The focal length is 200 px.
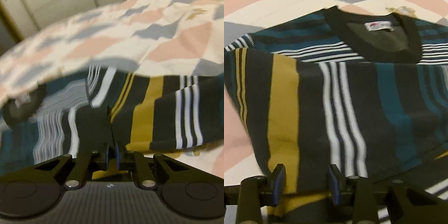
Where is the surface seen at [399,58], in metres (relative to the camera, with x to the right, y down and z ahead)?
(0.100, -0.083, 0.295)

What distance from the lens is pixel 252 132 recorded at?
0.642 feet

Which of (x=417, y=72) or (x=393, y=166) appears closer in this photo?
(x=393, y=166)

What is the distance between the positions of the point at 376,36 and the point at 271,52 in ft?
0.548

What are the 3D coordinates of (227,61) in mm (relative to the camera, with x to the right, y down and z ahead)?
(-131, -63, 216)

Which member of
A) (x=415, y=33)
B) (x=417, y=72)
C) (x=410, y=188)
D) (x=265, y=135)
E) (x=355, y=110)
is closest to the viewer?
(x=410, y=188)

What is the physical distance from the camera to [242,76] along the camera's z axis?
0.209 meters

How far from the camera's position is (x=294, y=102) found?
0.209 metres

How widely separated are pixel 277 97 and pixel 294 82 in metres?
0.026

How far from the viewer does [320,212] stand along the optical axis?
0.587ft

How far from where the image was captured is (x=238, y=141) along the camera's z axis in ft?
0.697

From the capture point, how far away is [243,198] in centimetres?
7.4

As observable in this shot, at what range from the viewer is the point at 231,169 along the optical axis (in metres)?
0.197

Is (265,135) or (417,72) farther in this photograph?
(417,72)

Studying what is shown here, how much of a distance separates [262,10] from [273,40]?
0.107m

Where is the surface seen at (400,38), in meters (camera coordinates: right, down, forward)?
(0.114, -0.125, 0.318)

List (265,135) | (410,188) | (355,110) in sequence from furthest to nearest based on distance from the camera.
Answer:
(355,110), (265,135), (410,188)

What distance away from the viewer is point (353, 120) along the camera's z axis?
0.745 feet

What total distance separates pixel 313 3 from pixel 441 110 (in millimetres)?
279

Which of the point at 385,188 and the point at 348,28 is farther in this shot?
the point at 348,28

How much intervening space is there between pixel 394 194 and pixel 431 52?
314 millimetres

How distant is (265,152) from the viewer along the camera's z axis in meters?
0.189

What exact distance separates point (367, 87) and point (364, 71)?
0.074 ft
